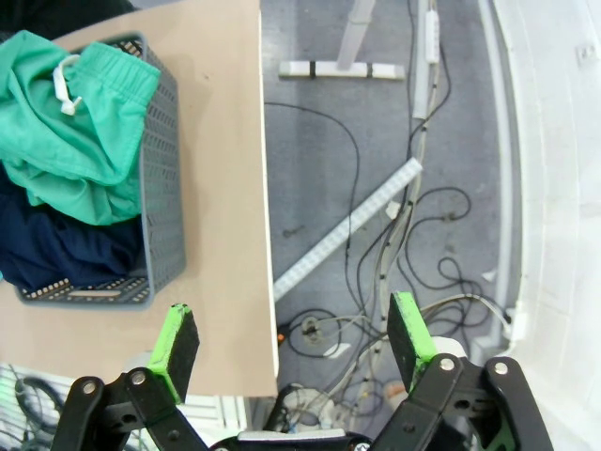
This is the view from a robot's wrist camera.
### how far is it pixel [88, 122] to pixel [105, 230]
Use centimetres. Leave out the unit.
14.2

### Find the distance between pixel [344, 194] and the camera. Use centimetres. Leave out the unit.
112.5

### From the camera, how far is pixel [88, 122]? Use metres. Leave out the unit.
0.295

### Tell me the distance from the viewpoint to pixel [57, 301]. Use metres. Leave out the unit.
0.329

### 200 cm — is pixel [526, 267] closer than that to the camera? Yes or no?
Yes.

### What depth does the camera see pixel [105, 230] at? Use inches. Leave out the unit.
14.9

